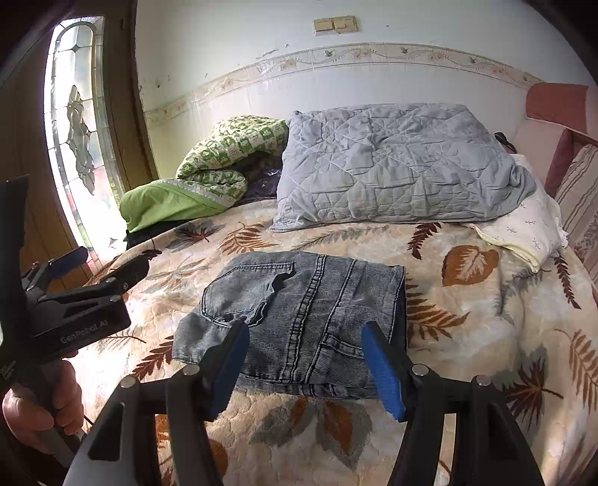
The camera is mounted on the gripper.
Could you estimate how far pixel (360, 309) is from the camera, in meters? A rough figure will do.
Somewhere near 0.24 m.

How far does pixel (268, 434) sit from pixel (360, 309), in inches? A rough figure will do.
6 in or so.

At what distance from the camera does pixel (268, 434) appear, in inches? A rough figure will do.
Approximately 7 in.

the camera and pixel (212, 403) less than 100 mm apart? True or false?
true

